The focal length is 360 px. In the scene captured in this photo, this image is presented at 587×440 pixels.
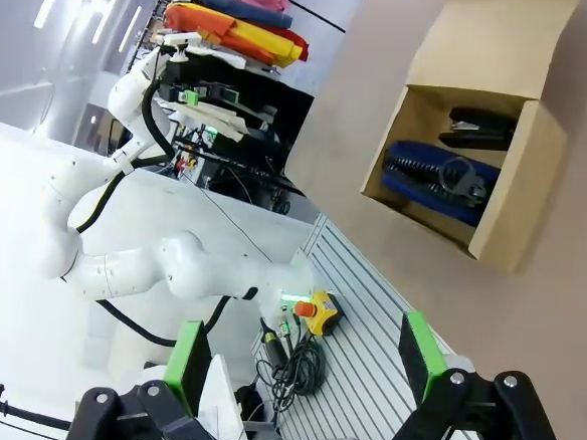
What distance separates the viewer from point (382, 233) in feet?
1.972

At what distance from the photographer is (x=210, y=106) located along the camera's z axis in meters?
1.911

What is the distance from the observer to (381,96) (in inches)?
27.86

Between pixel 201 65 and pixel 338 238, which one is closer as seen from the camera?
pixel 338 238

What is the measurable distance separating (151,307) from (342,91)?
1.749 m

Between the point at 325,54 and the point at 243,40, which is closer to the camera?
the point at 243,40

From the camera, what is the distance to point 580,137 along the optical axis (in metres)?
0.318

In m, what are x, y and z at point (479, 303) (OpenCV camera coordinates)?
(0.229, 0.104, 0.399)

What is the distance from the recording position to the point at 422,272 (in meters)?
0.499

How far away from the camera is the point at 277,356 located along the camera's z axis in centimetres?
97.1

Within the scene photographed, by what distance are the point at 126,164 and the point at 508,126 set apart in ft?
2.673

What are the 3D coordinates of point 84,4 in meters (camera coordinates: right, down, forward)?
(-2.354, -2.417, 3.095)

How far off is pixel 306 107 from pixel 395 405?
5.902 ft

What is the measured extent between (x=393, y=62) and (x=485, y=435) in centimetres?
74.2

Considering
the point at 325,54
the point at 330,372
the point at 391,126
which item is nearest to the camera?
the point at 391,126

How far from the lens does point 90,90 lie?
5.341 meters

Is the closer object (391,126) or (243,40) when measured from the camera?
(391,126)

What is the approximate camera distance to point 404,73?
2.158 ft

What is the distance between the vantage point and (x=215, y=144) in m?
2.786

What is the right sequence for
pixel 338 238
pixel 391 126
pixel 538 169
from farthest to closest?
1. pixel 338 238
2. pixel 391 126
3. pixel 538 169

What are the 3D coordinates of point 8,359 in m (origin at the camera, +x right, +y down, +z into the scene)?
(-1.903, 0.927, 1.758)

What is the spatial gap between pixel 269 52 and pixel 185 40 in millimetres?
1259

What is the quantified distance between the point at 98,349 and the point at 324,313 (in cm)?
187.9
